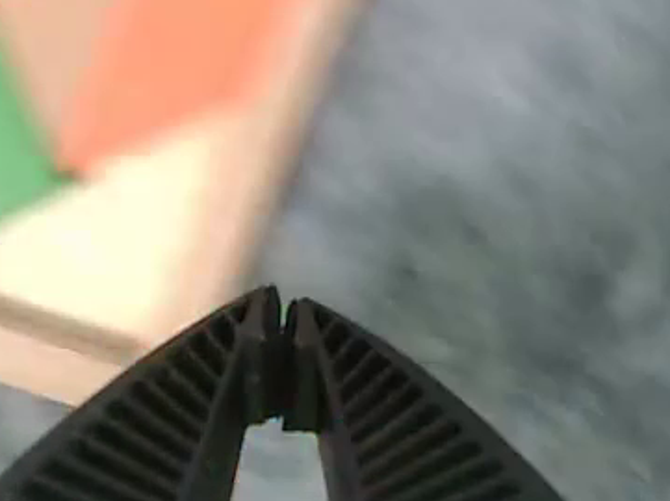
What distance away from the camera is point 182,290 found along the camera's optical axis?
5.98 inches

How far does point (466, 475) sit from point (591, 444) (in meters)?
0.083

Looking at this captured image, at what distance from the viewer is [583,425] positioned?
16.7 centimetres

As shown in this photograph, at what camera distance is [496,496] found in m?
0.091

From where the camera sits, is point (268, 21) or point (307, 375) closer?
point (307, 375)

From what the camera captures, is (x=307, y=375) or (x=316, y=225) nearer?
(x=307, y=375)

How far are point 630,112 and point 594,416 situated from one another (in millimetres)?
60

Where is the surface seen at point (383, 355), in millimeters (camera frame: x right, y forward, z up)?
(6, 113, -14)

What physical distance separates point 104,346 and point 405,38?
0.267ft

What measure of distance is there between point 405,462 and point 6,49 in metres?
0.100

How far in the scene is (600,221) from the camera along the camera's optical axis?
0.541ft

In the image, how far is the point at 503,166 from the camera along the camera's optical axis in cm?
16.3

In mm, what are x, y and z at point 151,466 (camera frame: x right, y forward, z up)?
(-21, 96, -24)

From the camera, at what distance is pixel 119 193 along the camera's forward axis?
0.157 metres

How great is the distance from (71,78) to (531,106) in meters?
0.087

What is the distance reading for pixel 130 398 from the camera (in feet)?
0.339

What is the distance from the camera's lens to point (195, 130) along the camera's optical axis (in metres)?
0.156

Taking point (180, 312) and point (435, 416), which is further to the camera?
point (180, 312)

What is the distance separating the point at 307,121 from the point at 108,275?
4.7 cm

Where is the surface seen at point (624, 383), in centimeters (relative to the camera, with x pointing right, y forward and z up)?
(5.7, 16.6, -2.6)

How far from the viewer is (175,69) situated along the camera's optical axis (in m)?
0.147
